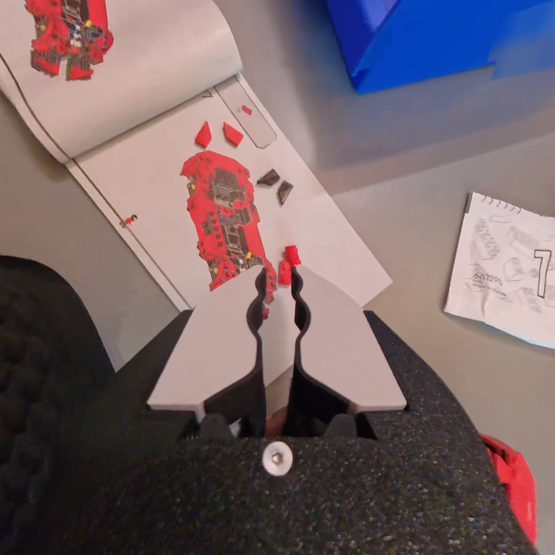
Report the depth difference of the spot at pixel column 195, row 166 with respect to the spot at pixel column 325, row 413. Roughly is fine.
The additional distance from the camera to the spot at pixel column 195, row 166, beyond the spot at pixel column 325, row 413, is 10 centimetres.

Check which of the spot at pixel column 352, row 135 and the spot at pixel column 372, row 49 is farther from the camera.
Of the two, the spot at pixel column 352, row 135 and the spot at pixel column 372, row 49, the farther is the spot at pixel column 352, row 135.

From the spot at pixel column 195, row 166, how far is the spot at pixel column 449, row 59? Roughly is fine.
The estimated distance from the spot at pixel column 449, row 59 to the spot at pixel column 195, row 166 is 19 centimetres.

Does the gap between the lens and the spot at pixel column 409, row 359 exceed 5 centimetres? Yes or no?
yes

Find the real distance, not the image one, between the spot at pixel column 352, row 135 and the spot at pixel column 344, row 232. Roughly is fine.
As the crow flies, the spot at pixel column 352, row 135 to the spot at pixel column 344, row 232 is 7 centimetres.

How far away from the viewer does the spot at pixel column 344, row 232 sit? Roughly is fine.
The distance from the camera to the spot at pixel column 344, row 232 is 18 centimetres.

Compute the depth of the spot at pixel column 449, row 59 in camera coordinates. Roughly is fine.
Measured from the camera, the spot at pixel column 449, row 59 is 17 centimetres away.

